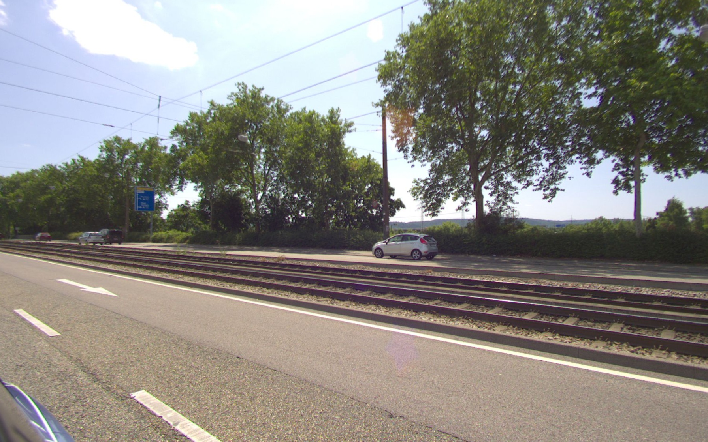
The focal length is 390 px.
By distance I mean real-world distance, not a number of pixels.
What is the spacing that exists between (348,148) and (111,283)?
29.6m

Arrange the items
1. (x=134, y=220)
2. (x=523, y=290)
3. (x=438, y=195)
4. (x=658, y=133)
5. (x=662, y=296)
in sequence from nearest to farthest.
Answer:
(x=662, y=296) → (x=523, y=290) → (x=658, y=133) → (x=438, y=195) → (x=134, y=220)

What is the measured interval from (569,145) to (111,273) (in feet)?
79.9

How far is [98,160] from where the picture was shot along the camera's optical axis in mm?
63800

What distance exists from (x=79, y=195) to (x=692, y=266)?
8578 cm

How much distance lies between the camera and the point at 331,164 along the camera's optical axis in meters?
36.9

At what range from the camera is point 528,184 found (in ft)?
84.1

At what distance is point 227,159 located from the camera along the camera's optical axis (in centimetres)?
3744

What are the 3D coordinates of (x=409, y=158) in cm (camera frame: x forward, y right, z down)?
(3025, 423, -471)

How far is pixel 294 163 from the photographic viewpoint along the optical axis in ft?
115

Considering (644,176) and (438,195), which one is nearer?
(644,176)

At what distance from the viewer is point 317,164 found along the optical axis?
3839 centimetres

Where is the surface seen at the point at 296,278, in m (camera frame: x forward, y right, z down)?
(12.13, -1.76, 1.73)

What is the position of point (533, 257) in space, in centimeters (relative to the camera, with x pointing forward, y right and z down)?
(2346, 1069, 213)

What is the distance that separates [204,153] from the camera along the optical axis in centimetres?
4032

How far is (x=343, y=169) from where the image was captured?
37773mm

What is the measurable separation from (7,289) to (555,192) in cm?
2669

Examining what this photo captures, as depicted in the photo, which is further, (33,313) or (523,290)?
(523,290)

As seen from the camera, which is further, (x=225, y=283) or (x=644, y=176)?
(x=644, y=176)

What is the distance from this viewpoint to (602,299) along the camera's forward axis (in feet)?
30.2

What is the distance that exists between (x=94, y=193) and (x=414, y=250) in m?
60.1

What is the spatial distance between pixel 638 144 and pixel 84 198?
69442 millimetres

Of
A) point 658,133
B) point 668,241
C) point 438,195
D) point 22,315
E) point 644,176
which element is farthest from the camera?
point 438,195
